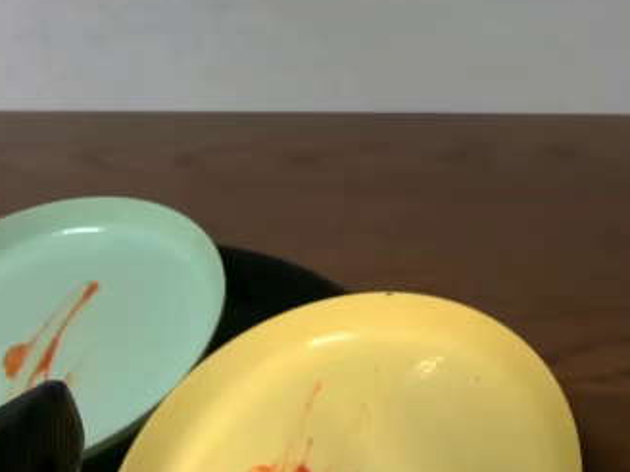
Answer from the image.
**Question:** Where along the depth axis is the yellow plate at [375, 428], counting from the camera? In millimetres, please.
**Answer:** 275 millimetres.

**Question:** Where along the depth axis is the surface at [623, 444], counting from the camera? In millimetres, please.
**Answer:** 290 millimetres.

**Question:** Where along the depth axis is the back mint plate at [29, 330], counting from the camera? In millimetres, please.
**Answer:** 375 millimetres.

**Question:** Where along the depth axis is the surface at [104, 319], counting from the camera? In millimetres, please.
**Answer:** 378 millimetres.

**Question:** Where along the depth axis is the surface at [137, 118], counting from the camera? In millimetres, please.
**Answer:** 664 millimetres.

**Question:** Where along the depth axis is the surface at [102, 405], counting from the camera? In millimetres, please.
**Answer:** 325 millimetres.

